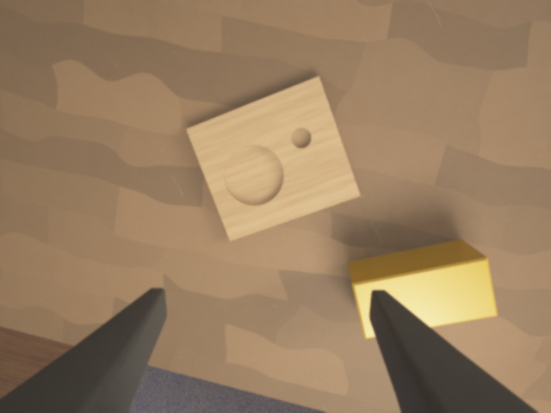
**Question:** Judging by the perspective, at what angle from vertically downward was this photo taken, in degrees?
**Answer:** 11 deg

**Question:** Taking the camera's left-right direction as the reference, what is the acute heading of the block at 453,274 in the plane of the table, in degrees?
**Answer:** 14 deg

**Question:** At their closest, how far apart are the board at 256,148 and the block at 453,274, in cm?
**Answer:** 5 centimetres

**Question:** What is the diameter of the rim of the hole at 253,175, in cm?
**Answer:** 5 centimetres

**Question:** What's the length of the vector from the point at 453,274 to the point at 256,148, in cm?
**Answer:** 17 centimetres

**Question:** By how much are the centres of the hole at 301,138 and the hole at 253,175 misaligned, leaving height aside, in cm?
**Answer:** 5 centimetres

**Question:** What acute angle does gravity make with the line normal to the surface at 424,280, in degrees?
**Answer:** 0 deg

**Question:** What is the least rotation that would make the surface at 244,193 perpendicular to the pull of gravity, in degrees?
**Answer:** 0 deg

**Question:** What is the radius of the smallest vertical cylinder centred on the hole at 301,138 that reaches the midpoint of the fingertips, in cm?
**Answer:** 6 centimetres

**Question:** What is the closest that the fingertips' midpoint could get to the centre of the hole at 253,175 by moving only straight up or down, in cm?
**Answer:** 5 centimetres

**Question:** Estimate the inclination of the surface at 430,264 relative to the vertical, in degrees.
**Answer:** 1 deg

